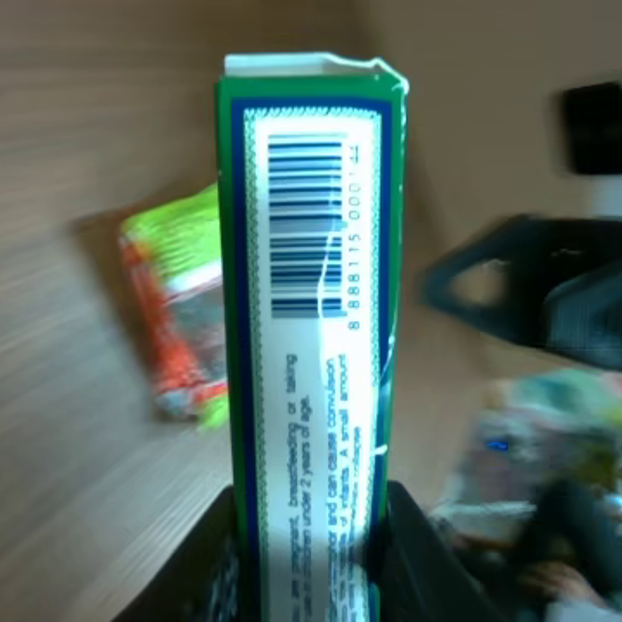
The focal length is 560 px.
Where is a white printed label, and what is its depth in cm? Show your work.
Location: (317, 156)
Opposite edges: (254, 365), (375, 365)
Size in pixels = 375 - 254 = 121 px
Real size ≈ 1.5 cm
Distance from the camera = focal length · real size / size in pixels = 560 · 1.5 / 121 = 6.9 cm
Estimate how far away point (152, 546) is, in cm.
34.2
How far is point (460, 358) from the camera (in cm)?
85.0
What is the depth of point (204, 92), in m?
0.466
